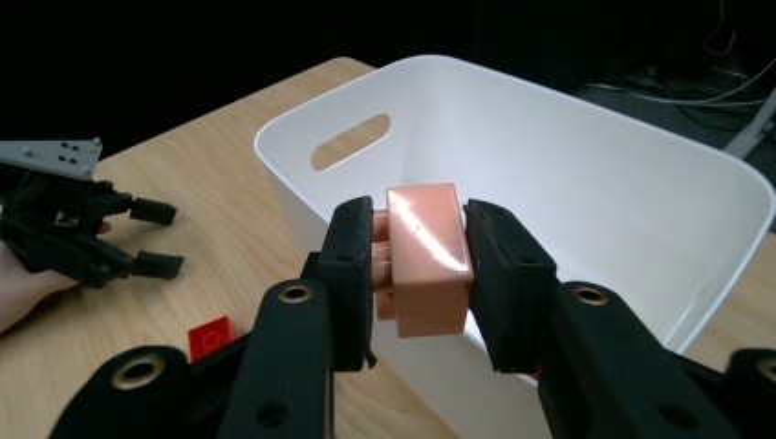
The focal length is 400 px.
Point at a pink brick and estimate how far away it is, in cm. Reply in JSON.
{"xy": [421, 256], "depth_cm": 9.7}
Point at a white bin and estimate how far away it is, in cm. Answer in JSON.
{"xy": [584, 172], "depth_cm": 27.9}
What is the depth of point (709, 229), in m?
0.226
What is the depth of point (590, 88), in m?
1.854
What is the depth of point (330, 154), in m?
0.497
